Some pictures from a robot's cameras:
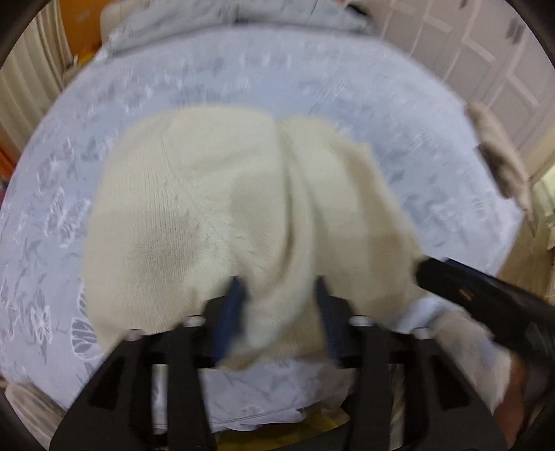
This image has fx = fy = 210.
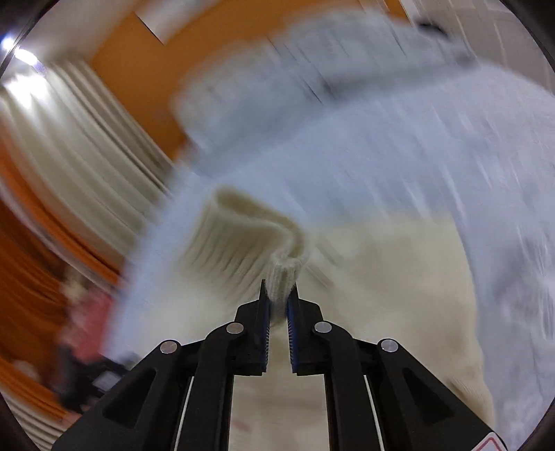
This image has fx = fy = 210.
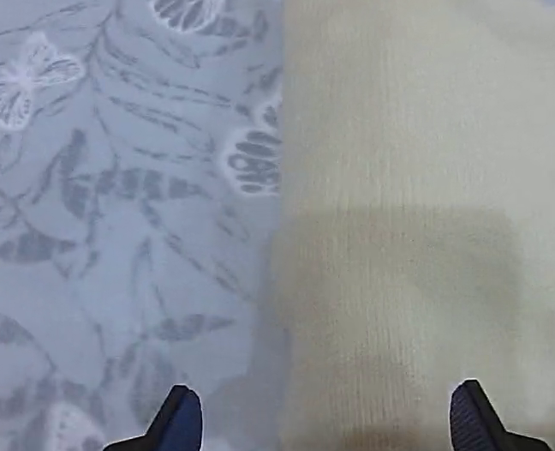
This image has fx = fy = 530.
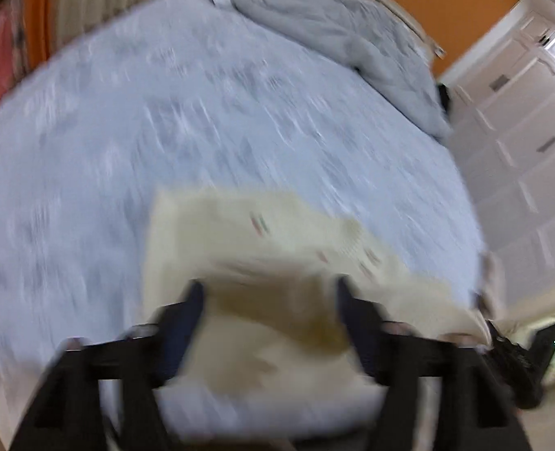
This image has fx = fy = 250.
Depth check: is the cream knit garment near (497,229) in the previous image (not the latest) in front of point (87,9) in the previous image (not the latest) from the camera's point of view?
Yes

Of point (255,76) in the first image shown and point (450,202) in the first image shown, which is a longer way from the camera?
Point (255,76) in the first image shown

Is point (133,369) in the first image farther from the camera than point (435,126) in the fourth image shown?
No

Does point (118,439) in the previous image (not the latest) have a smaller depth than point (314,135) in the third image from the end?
Yes

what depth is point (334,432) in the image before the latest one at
~5.5 inches

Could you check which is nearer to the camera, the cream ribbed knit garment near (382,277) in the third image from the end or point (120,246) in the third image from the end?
The cream ribbed knit garment near (382,277) in the third image from the end

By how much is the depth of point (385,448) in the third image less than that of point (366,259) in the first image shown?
1.8 inches

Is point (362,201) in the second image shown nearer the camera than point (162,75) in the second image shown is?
Yes

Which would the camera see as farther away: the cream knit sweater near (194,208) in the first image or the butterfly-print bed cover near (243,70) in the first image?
The butterfly-print bed cover

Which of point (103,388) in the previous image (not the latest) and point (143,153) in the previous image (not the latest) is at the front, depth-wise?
Point (103,388) in the previous image (not the latest)

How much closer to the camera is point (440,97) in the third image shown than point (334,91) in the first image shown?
6.8 inches

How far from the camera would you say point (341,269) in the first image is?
~7.1 inches

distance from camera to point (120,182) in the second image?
~49.8 inches

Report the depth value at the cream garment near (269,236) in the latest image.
~14.2 inches

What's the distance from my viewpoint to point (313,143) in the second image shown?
~18.4 inches

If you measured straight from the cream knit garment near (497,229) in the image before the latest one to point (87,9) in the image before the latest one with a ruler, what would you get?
~10.6 inches

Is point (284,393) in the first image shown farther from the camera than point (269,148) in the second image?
No

